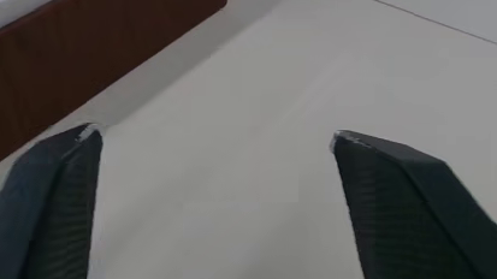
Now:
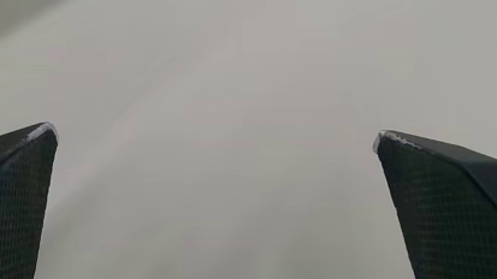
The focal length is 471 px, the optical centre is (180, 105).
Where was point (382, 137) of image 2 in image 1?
on the gripper
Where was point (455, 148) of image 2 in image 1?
on the gripper
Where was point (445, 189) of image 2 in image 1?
on the gripper
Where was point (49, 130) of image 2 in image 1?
on the gripper
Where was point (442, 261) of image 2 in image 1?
on the gripper
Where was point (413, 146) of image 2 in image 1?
on the gripper
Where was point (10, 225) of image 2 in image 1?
on the gripper
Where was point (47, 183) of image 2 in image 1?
on the gripper
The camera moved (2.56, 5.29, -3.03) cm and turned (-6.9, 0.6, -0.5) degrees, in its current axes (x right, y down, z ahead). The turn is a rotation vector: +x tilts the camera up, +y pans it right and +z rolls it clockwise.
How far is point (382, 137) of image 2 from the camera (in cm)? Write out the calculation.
In image 1: it moves with the camera, so can't triangulate
Estimated depth ≈ 9.8 cm
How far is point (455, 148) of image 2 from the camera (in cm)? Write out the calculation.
In image 1: it moves with the camera, so can't triangulate
Estimated depth ≈ 8.1 cm
